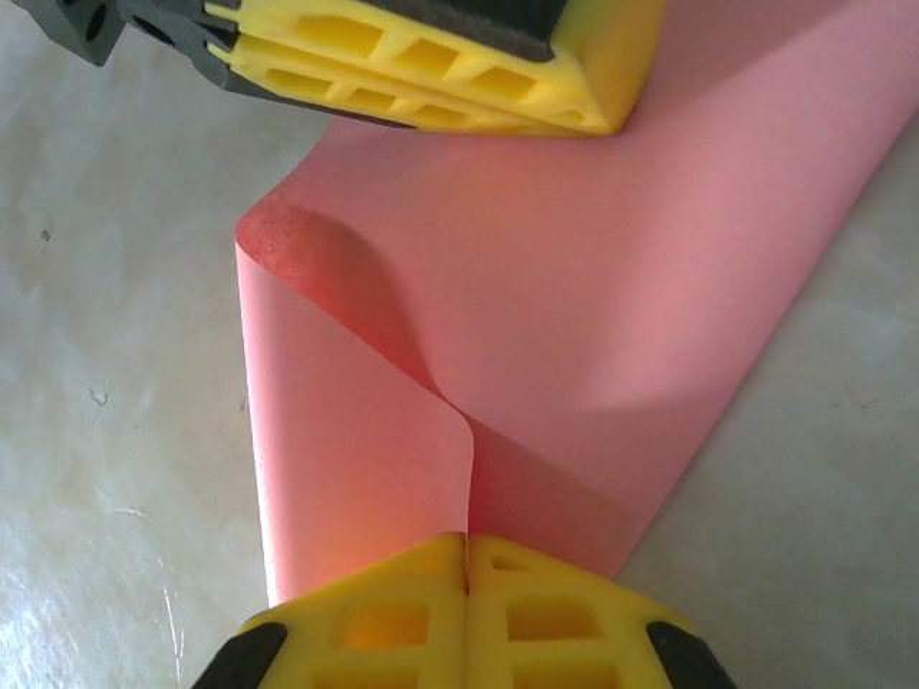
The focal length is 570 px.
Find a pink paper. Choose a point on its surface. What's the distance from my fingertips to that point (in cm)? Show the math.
Where the fingertips would meet: at (463, 563), depth ≈ 9.3 cm
Pink paper: at (569, 302), depth ≈ 9.5 cm
Forward = object depth − fingertip depth = 9.5 − 9.3 = 0.2 cm
Right of the fingertips ≈ 1.8 cm
Down from the fingertips ≈ -4.3 cm
Total distance = √(forward² + right² + down²) = √(0.2² + 1.8² + (-4.3)²) = 4.7 cm
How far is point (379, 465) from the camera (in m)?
0.10
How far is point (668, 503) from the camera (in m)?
0.09
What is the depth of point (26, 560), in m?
0.14
